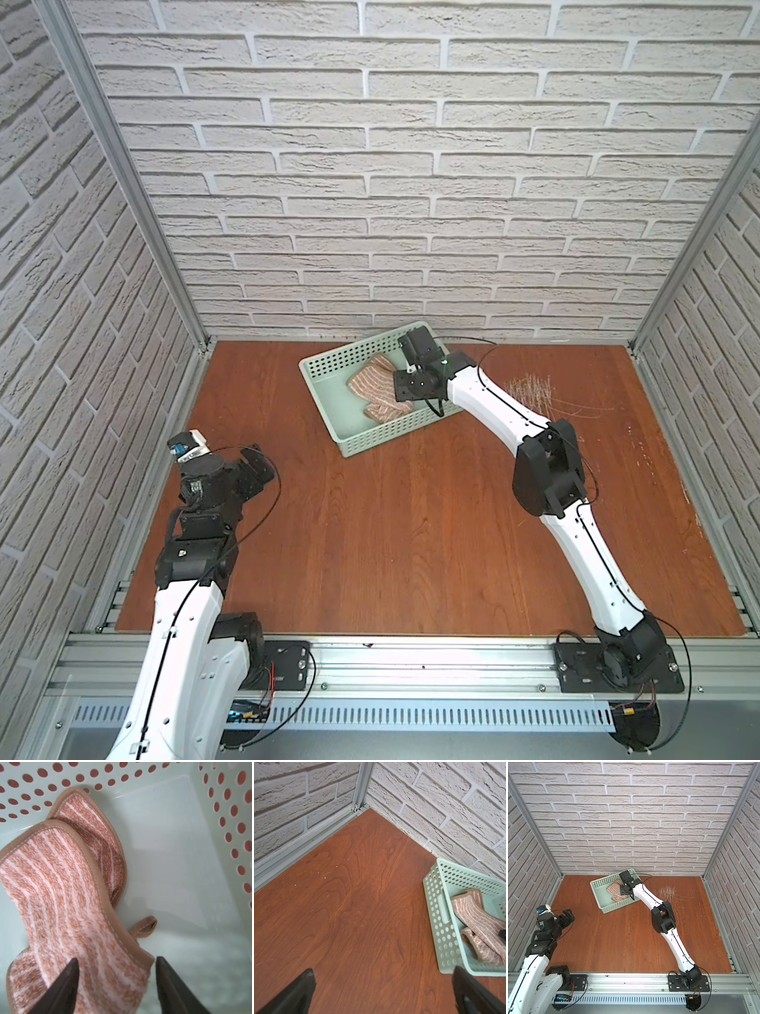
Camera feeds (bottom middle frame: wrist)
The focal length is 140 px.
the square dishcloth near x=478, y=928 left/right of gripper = right
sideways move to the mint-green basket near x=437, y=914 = 0.123 meters right
